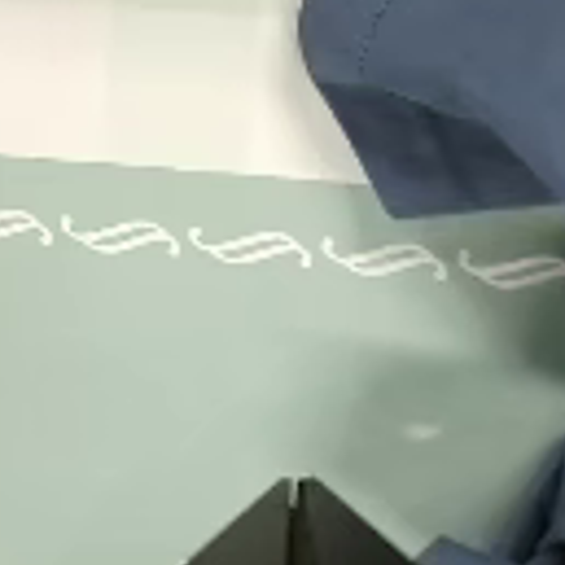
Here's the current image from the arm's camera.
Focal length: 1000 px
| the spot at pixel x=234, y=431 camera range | 0.284 metres |
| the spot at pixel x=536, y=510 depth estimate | 0.274 metres |
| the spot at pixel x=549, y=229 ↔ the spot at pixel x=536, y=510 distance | 0.077 metres |
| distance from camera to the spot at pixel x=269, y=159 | 0.271 metres |
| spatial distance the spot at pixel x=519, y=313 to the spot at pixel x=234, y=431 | 0.086 metres |
